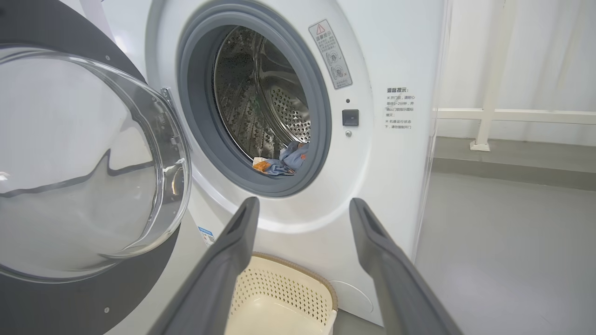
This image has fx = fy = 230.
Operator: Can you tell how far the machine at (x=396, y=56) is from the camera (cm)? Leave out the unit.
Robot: 22.5
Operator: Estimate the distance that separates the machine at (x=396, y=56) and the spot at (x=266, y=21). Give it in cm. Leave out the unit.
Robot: 17.3
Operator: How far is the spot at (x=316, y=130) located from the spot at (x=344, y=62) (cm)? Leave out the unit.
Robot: 9.6
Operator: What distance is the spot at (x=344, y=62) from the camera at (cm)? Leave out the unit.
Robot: 26.9
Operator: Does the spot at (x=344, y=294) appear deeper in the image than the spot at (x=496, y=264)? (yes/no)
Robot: No
